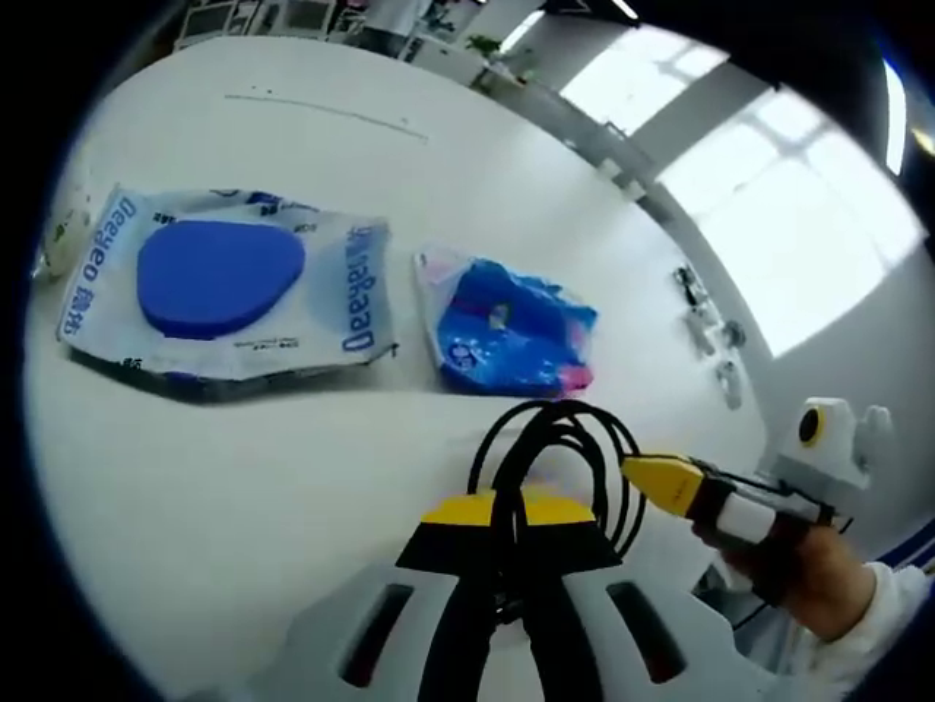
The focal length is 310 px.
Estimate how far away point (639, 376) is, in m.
0.32
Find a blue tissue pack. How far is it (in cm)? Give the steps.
Location: (507, 328)
Endpoints: (498, 395), (507, 270)
Size in pixels = sqrt((507 - 498)^2 + (395 - 270)^2) = 125 px
Actual size: about 7.6 cm
Depth = focal length * actual size / size in pixels = 310 * 7.6 / 125 = 18.8 cm
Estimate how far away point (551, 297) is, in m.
0.22
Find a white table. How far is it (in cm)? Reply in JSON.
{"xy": [263, 468], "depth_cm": 9.6}
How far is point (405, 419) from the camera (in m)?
0.15
